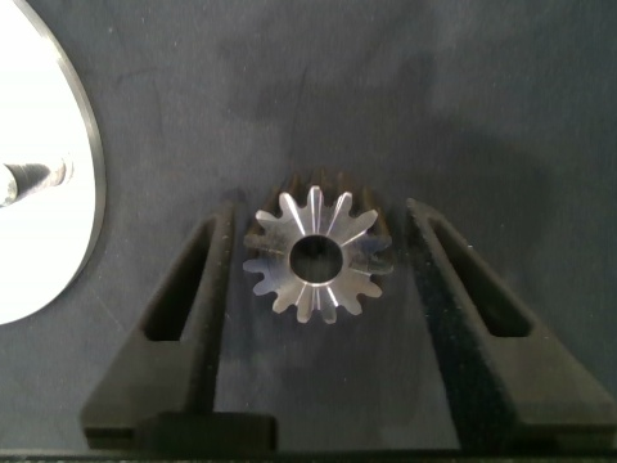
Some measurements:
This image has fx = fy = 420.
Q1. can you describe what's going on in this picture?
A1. a shiny metal gear with a hole in its middle sits on a dark surface, between two dark gripper fingers. part of a bright, round plate with a metal post shows at the left edge.

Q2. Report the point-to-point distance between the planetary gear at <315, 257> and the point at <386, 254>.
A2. 2.1 centimetres

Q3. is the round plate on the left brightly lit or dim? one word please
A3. bright

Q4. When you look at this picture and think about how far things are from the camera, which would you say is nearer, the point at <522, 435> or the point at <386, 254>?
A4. the point at <522, 435>

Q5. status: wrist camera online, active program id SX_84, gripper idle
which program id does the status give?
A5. the active program id is SX_84.

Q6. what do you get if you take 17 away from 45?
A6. 45 minus 17 is 28.

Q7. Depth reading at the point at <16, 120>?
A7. 12.4 centimetres

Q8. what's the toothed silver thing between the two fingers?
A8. it's a small metal gear.

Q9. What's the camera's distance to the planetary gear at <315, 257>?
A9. 12.6 centimetres

